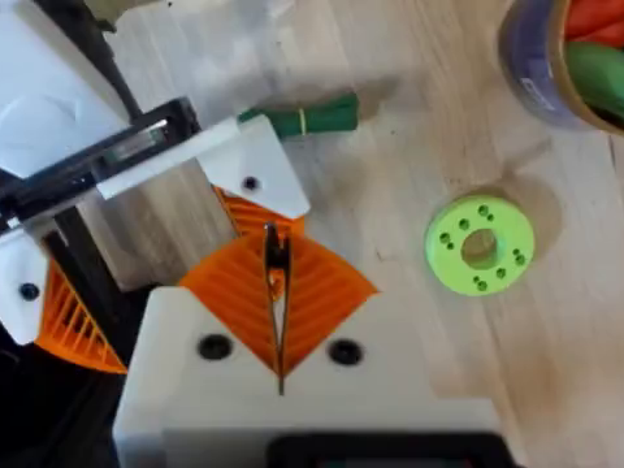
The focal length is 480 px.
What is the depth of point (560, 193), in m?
0.408
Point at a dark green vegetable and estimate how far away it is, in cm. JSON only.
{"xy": [316, 117], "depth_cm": 37.4}
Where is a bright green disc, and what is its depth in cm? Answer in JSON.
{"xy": [479, 243], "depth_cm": 42.1}
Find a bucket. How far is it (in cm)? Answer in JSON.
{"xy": [534, 78], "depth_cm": 32.8}
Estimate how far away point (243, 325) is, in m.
0.155
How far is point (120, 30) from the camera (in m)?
0.381
